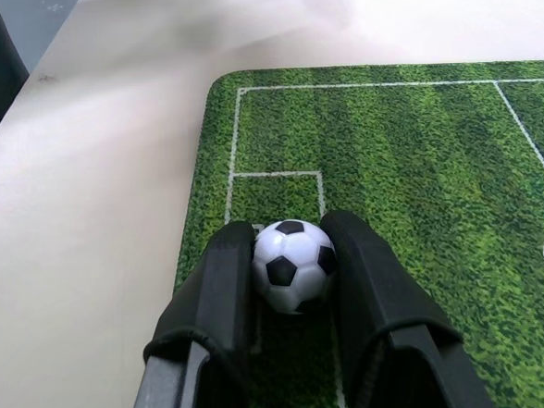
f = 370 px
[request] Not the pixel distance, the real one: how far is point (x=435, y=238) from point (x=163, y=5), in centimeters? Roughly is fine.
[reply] 20
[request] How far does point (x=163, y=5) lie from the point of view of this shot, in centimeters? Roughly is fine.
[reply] 21
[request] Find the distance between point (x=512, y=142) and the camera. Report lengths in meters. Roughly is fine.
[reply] 0.13
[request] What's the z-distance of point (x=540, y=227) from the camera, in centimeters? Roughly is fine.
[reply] 11
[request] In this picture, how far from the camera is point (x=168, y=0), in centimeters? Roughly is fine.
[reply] 21
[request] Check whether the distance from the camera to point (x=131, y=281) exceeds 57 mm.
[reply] yes
